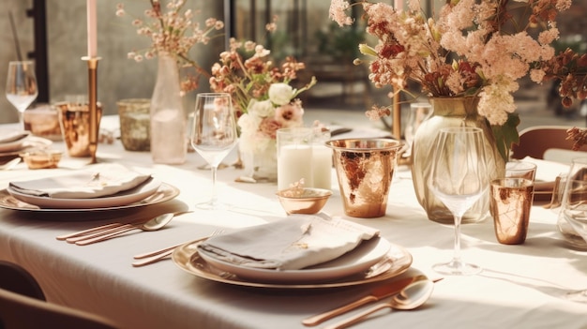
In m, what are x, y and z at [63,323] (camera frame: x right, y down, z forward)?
(-0.26, 0.18, 0.88)

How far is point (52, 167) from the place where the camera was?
212 cm

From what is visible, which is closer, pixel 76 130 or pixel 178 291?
pixel 178 291

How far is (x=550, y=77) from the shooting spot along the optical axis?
134 cm

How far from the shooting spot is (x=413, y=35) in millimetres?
1447

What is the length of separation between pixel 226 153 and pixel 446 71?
0.48m

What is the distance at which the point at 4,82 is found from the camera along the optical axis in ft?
19.1

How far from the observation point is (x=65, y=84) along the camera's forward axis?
6.30 meters

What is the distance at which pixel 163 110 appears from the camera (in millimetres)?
2164

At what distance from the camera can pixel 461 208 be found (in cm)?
115

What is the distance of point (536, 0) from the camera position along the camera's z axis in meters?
1.40

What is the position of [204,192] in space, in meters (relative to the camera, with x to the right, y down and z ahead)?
(-0.20, 0.06, 1.79)

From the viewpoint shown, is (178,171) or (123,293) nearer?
(123,293)

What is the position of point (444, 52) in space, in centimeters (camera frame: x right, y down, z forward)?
(29, -22, 152)

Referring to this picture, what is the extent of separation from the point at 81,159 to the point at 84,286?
110 centimetres

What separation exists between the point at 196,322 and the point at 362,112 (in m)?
12.6

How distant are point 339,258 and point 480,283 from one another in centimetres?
20

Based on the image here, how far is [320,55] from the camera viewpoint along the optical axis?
14914 mm

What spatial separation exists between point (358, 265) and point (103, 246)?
0.48m

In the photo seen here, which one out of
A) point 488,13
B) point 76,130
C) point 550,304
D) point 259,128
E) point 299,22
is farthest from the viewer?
point 299,22

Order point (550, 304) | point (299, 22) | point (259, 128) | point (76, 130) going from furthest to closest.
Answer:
point (299, 22) → point (76, 130) → point (259, 128) → point (550, 304)

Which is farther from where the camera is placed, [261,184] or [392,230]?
[261,184]

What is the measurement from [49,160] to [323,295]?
1.29 meters
